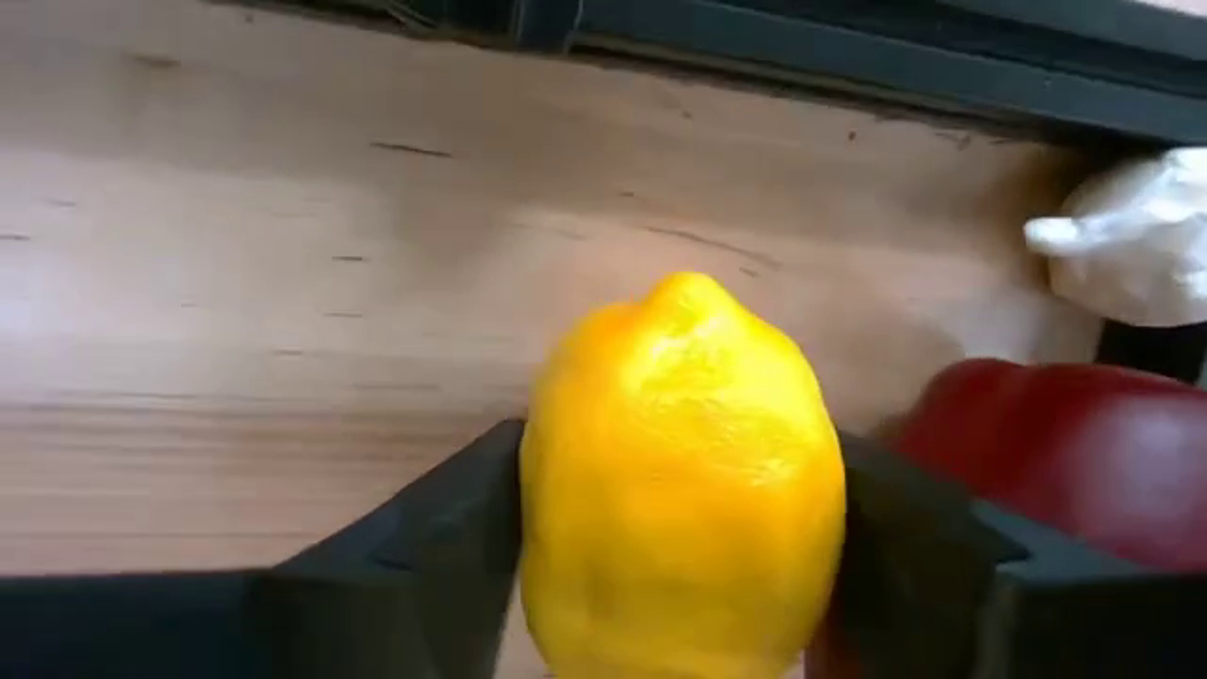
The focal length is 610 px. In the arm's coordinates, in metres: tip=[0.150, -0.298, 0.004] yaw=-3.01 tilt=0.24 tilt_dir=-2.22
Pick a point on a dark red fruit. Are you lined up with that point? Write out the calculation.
Dark red fruit: at (1066, 453)
Where the gripper would land: (677, 446)
Offset right in the image: about 0.043 m
Offset up in the image: about 0.009 m
Image right, in the arm's axes = (cos(yaw), sin(yaw)) = (cos(-3.01), sin(-3.01)) = (-0.991, -0.131)
Image up, in the arm's axes = (-sin(yaw), cos(yaw)) = (0.131, -0.991)
Move = offset right * image right + offset up * image up = 0.043 * (-0.991, -0.131) + 0.009 * (0.131, -0.991) = (-0.041, -0.015) m
Goal = tip + move = (0.150, -0.298) + (-0.041, -0.015) = (0.109, -0.313) m
Distance to move = sqrt((-0.041)^2 + (-0.015)^2) = 0.044 m
Lined up (within 0.02 m)? 0.044 >= 0.02, so no
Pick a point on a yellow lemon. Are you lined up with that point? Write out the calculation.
Yellow lemon: at (683, 495)
Where the gripper would land: (677, 446)
Offset right in the image: about -0.009 m
Offset up in the image: about 0.007 m (measured parallel to the ground, though from here the point appears below the landing spot)
Image right, in the arm's axes = (cos(yaw), sin(yaw)) = (cos(-3.01), sin(-3.01)) = (-0.991, -0.131)
Image up, in the arm's axes = (-sin(yaw), cos(yaw)) = (0.131, -0.991)
Move = offset right * image right + offset up * image up = -0.009 * (-0.991, -0.131) + 0.007 * (0.131, -0.991) = (0.010, -0.006) m
Goal = tip + move = (0.150, -0.298) + (0.010, -0.006) = (0.160, -0.304) m
Distance to move = sqrt(0.010^2 + (-0.006)^2) = 0.012 m
Lined up (within 0.02 m)? 0.012 < 0.02, so yes
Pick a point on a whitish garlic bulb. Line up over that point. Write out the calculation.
Whitish garlic bulb: at (1132, 238)
Where the gripper would land: (677, 446)
Offset right in the image: about 0.082 m
Offset up in the image: about 0.037 m
Image right, in the arm's axes = (cos(yaw), sin(yaw)) = (cos(-3.01), sin(-3.01)) = (-0.991, -0.131)
Image up, in the arm's axes = (-sin(yaw), cos(yaw)) = (0.131, -0.991)
Move = offset right * image right + offset up * image up = 0.082 * (-0.991, -0.131) + 0.037 * (0.131, -0.991) = (-0.076, -0.047) m
Goal = tip + move = (0.150, -0.298) + (-0.076, -0.047) = (0.074, -0.345) m
Distance to move = sqrt((-0.076)^2 + (-0.047)^2) = 0.089 m
Lined up before the move (within 0.02 m)? 0.089 >= 0.02, so no
